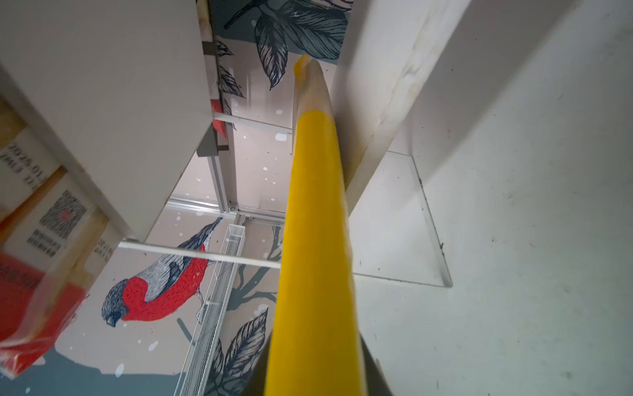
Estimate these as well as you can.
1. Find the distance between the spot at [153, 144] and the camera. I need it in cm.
Around 20.2 centimeters.
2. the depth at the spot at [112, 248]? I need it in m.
Close to 0.185 meters.
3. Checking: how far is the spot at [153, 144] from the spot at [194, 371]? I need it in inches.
approx 23.6 inches
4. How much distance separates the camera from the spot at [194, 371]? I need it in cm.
The depth is 55.6 centimeters.
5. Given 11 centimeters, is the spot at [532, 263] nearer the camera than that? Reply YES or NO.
NO
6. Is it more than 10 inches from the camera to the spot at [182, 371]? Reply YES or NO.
YES
